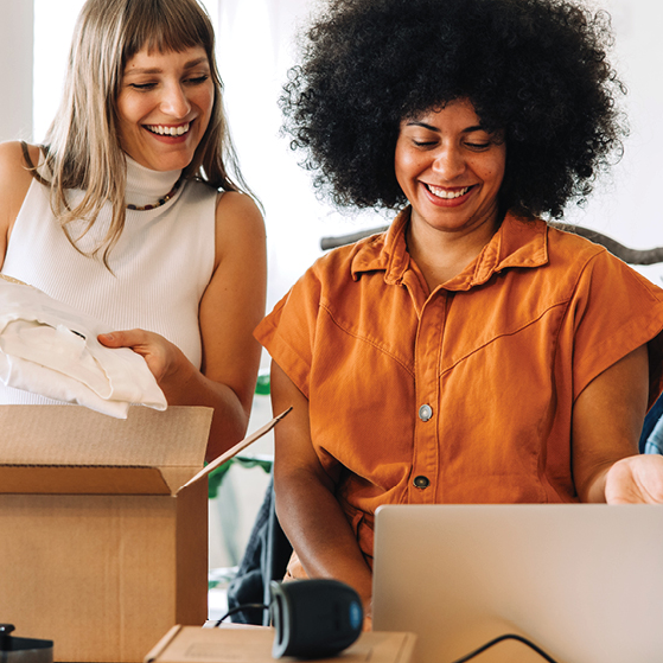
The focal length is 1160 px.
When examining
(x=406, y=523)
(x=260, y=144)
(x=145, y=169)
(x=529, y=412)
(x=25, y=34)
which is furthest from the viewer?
(x=260, y=144)

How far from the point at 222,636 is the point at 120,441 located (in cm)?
30

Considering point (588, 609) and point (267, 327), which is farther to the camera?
point (267, 327)

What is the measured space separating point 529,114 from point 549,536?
0.70 metres

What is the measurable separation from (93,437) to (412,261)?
1.77ft

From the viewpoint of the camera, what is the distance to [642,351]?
1518 mm

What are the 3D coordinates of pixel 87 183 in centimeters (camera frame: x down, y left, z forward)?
(-22, 37, 174)

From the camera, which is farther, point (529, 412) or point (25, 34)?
point (25, 34)

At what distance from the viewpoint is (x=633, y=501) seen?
48.2 inches

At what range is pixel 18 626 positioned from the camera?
119cm

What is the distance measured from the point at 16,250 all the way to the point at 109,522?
0.68 metres

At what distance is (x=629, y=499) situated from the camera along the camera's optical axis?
1.22 m

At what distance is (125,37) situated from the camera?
5.40 feet

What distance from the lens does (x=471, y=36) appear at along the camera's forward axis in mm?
1609

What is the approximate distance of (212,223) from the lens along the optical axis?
5.84 ft

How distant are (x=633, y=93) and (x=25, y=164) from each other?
2.36 m

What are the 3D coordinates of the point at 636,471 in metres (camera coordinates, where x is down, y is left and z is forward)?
(0.15, -0.32, 1.22)

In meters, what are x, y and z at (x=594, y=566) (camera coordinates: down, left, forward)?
(0.21, -0.24, 1.07)

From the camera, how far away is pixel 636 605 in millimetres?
1076

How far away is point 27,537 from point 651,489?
24.9 inches

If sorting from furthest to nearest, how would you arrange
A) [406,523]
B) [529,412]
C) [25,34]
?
1. [25,34]
2. [529,412]
3. [406,523]

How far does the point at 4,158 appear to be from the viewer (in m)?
1.74

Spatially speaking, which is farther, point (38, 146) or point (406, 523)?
point (38, 146)
